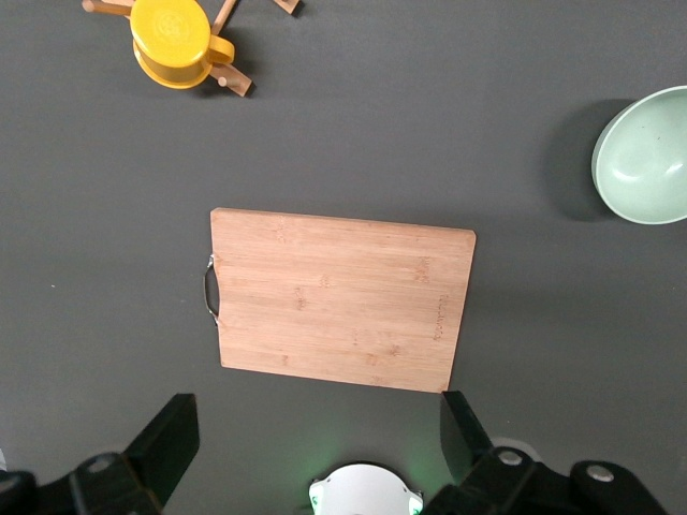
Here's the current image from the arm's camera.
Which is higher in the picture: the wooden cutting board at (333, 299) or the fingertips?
the wooden cutting board at (333, 299)
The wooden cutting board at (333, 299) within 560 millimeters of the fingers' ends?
yes
